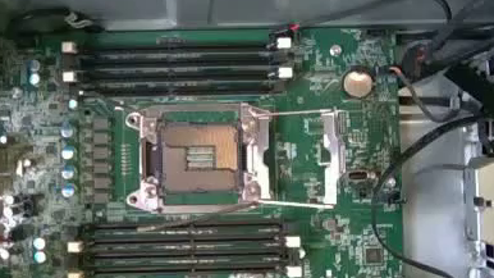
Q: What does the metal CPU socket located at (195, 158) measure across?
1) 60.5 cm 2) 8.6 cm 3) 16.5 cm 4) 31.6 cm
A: 2
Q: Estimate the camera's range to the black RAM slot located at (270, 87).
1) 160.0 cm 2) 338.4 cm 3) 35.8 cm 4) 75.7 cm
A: 3
